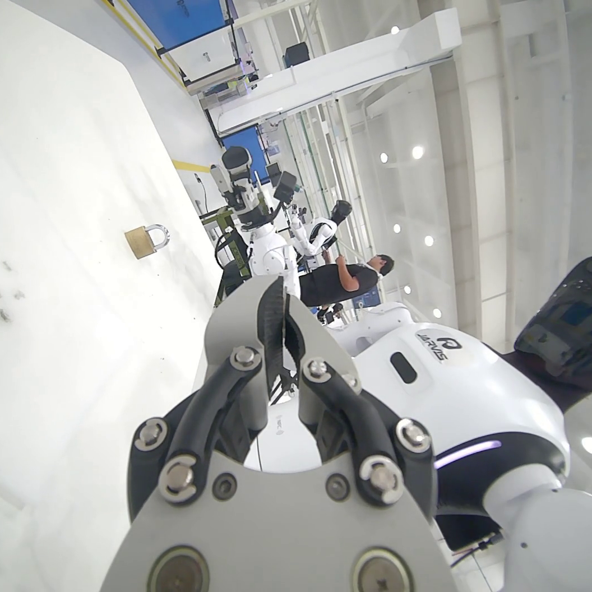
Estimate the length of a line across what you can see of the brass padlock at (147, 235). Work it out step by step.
Real span ≈ 4.2 cm
Endpoints: (144, 226), (154, 252)
Span in pixels = √((154 - 144)² + (252 - 226)²) = 28 px
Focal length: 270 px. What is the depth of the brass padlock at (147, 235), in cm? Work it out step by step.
Distance from the camera = focal length × real span / span in pixels = 270 × 4.2 / 28 = 40.5 cm
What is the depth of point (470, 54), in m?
2.669
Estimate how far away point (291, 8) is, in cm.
364.1
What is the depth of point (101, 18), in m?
2.004
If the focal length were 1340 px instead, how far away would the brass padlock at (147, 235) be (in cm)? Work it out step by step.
Distance from the camera = focal length × real span / span in pixels = 1340 × 4.2 / 28 = 201.0 cm
